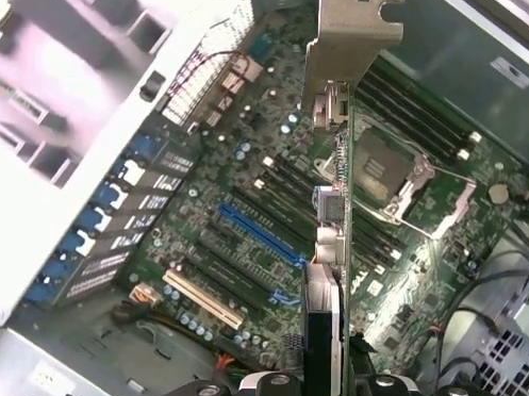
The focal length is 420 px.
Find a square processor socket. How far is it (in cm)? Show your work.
Location: (382, 169)
Edges: (362, 188), (389, 148)
Span in pixels = sqrt((389 - 362)^2 + (188 - 148)^2) = 48 px
Real span ≈ 4.7 cm
Depth = focal length * real span / span in pixels = 420 * 4.7 / 48 = 41.1 cm
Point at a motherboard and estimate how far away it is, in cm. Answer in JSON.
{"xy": [439, 193], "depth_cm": 41.0}
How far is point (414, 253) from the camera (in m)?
0.410
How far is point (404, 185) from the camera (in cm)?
40.4
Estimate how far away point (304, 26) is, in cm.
40.2
